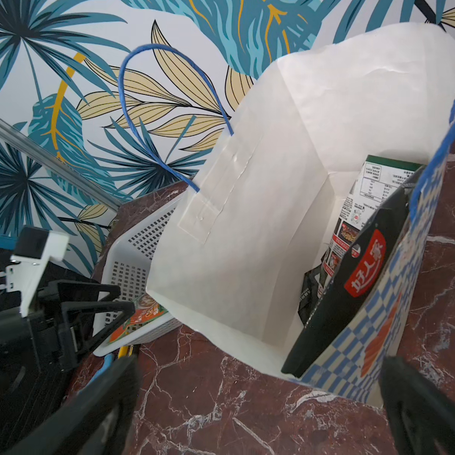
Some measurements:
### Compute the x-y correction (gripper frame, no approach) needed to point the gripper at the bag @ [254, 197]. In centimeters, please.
left: 0.7 centimeters / down: 3.6 centimeters

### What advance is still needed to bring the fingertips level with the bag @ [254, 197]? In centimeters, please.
25.9 centimeters

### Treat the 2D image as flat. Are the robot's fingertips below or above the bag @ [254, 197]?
below

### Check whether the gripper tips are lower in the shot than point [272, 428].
no

